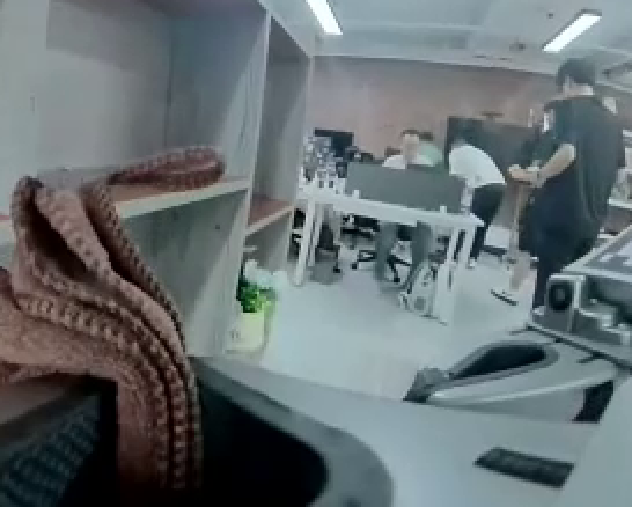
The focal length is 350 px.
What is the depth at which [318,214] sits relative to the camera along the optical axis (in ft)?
9.908

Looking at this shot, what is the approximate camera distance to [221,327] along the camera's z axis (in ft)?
1.580

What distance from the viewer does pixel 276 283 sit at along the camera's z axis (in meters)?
0.644

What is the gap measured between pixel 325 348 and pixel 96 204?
224.2 cm

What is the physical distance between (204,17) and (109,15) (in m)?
0.140

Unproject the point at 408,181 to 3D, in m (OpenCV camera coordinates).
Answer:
(0.700, -0.509, 2.735)

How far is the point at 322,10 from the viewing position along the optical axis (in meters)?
3.354

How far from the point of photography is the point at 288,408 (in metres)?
0.081

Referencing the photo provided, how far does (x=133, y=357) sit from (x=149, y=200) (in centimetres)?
17.4

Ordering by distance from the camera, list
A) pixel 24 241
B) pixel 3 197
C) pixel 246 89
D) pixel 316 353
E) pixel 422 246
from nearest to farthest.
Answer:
pixel 24 241, pixel 3 197, pixel 246 89, pixel 316 353, pixel 422 246

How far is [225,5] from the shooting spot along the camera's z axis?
34.0 centimetres

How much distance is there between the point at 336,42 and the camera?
14.491 feet

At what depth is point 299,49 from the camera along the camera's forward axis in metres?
0.536

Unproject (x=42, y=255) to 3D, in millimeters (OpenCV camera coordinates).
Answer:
(-68, 3, 71)

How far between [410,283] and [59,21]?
3.078 metres

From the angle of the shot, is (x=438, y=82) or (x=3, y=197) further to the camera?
(x=438, y=82)

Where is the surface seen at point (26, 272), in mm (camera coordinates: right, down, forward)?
(-72, 8, 69)

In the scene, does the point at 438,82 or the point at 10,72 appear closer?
the point at 10,72

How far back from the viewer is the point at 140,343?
0.079 metres

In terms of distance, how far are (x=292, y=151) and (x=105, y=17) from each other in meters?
0.435

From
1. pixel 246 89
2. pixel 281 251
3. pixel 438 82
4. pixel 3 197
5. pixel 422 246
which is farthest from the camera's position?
pixel 438 82

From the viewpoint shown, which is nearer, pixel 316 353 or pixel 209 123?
pixel 209 123

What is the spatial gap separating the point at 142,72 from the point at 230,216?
214 mm
